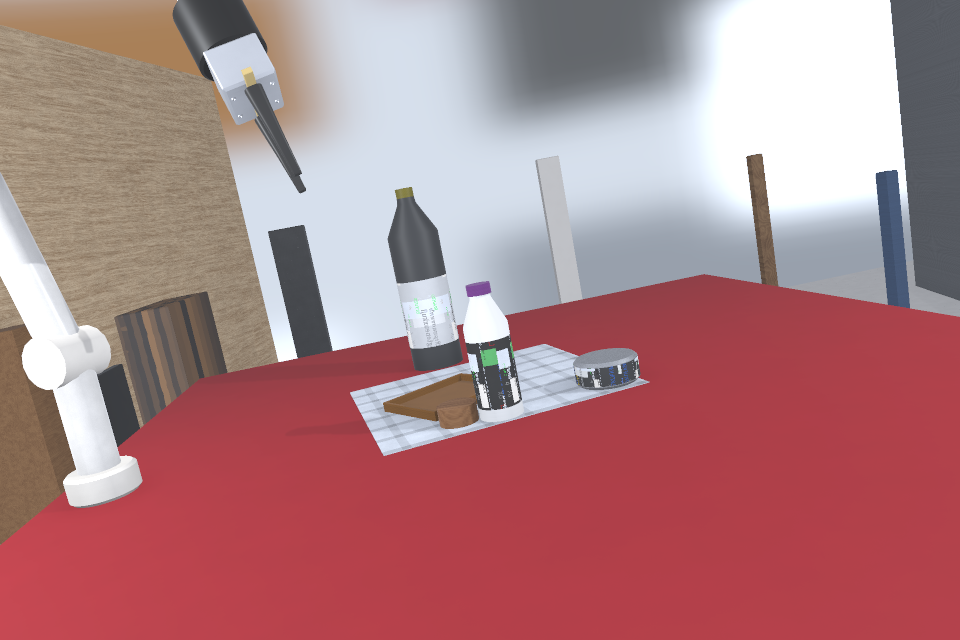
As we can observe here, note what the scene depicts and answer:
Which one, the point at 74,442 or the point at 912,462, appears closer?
the point at 912,462

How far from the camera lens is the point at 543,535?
0.556 metres

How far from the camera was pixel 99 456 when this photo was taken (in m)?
0.845

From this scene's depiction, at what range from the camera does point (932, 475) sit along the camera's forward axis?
0.534 metres

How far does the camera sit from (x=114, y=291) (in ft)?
13.783

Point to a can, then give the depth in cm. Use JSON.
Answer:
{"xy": [606, 369], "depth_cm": 89.9}

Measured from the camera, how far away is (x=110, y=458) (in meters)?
0.854

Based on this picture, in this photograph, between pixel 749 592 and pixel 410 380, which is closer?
pixel 749 592

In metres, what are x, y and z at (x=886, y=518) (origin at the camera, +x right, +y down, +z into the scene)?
(0.279, 0.136, 0.487)

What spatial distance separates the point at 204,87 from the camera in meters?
5.530

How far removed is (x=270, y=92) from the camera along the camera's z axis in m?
0.733

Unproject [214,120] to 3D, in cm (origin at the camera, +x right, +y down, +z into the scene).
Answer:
(-209.7, -157.6, 560.0)

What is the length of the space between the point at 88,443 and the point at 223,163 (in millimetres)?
5236

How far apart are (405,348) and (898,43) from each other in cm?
477.3

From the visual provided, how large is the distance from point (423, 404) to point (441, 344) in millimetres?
232

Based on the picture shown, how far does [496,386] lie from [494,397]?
0.046 feet

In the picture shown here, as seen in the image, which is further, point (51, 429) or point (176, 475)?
point (51, 429)

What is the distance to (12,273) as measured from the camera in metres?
0.811
